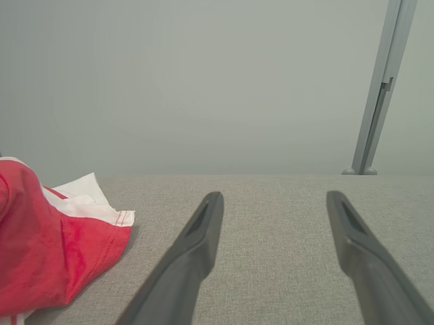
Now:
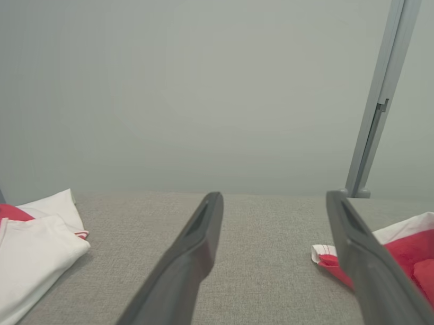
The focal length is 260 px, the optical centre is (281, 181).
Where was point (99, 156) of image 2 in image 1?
[114, 145]
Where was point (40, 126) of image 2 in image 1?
[56, 118]
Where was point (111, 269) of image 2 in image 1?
[139, 239]
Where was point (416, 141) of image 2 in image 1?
[421, 118]
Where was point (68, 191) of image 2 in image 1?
[91, 175]
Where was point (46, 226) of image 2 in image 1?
[79, 204]
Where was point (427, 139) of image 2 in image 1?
[433, 116]
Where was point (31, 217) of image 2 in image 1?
[64, 197]
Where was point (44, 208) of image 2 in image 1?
[72, 190]
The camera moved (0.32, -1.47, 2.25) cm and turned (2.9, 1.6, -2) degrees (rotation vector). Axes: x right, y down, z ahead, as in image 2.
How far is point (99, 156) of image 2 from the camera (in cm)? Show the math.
Match in image 1: (114, 145)
Lens distortion: small
With the camera's turn undone = (114, 145) rotated by (-2.9, -1.6, 2) degrees = (106, 152)
Shift in x = 106 - 99 = 7 px, too small to triangulate
Depth ≈ 63.8 cm
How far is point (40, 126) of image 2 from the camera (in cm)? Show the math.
Match in image 1: (56, 118)
Lens distortion: too large to triangulate
Depth ≈ 58.9 cm
